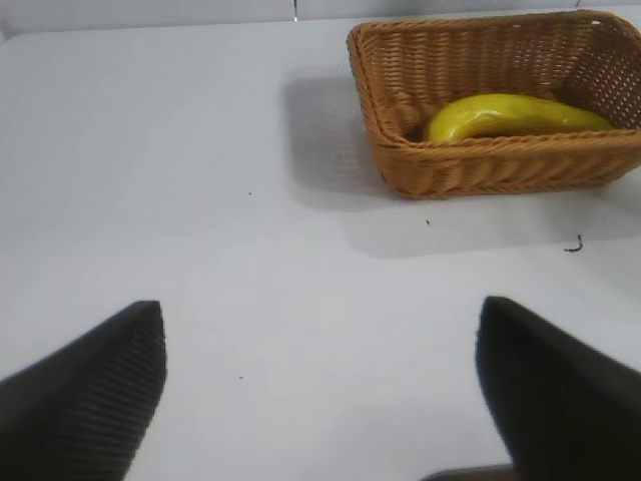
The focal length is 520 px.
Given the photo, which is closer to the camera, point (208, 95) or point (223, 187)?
point (223, 187)

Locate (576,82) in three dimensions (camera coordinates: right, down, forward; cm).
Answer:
(24.3, -14.1, 50.9)

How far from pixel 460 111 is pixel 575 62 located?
15.4 centimetres

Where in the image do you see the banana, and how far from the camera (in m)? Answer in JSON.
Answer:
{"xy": [511, 112], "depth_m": 0.445}

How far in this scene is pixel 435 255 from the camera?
15.84 inches

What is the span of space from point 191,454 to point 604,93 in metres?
0.46

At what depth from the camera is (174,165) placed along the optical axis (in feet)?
1.48

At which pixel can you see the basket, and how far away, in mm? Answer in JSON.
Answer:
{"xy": [481, 165], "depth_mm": 388}

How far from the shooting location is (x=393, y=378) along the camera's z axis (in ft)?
1.12

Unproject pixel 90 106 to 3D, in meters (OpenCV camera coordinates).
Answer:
(-0.226, -0.115, 0.499)

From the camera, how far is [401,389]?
338mm

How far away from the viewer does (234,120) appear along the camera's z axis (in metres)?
0.49

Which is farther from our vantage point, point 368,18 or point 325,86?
point 368,18

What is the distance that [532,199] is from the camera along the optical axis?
441 millimetres

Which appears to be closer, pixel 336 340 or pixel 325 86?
pixel 336 340

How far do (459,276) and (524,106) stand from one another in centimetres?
16.6

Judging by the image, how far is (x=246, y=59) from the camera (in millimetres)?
558

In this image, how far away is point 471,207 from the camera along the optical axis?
0.43m

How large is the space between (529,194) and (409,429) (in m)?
0.23
